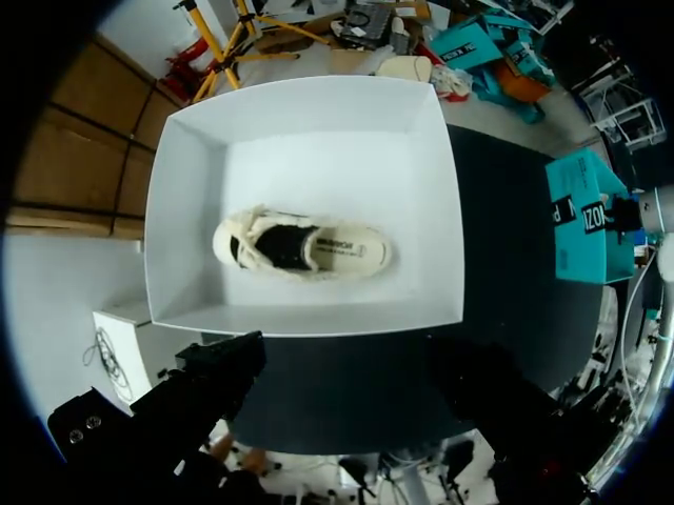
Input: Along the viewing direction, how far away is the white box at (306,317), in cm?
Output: 27.4 centimetres
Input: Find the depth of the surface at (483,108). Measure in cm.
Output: 110.7 centimetres
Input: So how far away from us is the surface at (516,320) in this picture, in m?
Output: 0.350 metres
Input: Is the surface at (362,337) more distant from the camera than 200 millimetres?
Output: Yes
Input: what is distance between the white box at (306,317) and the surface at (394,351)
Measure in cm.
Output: 17.2 centimetres
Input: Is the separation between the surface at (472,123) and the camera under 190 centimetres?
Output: Yes
